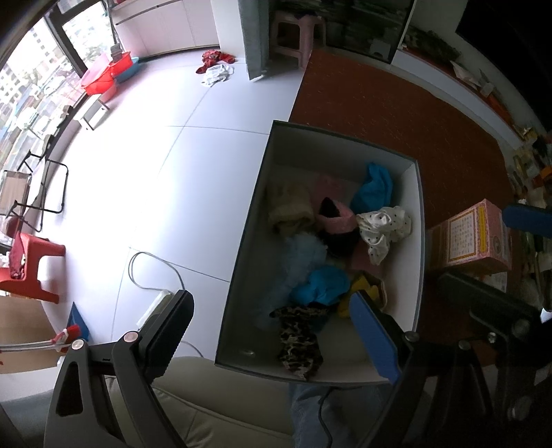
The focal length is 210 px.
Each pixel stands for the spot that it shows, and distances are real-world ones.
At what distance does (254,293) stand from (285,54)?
155.7cm

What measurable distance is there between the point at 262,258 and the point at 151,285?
0.803 meters

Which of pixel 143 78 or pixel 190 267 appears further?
pixel 143 78

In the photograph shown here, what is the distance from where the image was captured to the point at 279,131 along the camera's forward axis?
24.6cm

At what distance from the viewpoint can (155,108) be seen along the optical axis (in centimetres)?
109.2

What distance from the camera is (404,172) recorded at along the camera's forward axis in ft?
0.837

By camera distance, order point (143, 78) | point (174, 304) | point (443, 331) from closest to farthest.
1. point (174, 304)
2. point (443, 331)
3. point (143, 78)

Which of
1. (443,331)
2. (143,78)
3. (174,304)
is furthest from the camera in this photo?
(143,78)

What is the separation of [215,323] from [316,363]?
0.718 m

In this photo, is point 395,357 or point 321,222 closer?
point 395,357

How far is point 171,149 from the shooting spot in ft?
3.288

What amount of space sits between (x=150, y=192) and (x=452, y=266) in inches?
45.84

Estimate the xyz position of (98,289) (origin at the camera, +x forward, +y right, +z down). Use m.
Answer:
(0.841, -0.939, 0.294)

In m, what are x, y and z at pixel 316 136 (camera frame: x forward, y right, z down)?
(0.244, 0.056, -0.124)

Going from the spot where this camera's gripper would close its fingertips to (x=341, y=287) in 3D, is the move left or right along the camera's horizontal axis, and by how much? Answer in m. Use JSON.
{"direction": "right", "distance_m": 0.080}

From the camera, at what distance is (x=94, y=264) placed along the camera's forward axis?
87.4 centimetres

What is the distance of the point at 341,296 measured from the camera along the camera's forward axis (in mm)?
245

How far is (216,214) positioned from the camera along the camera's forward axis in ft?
2.995

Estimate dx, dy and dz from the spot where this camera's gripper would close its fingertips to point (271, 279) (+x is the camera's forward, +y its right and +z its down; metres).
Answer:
(0.145, -0.001, 0.023)

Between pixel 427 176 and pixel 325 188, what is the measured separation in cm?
23.3

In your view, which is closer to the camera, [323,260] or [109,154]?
[323,260]

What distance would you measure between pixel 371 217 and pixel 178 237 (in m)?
0.845

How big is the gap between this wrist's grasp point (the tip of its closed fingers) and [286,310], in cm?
11.9

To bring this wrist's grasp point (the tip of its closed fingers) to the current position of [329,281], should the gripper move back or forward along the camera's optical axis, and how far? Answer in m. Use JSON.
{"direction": "forward", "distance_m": 0.106}

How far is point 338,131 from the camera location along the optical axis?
13.71 inches

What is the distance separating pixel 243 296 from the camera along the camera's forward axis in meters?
0.270

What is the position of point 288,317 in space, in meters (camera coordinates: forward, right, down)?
(0.235, 0.019, 0.095)
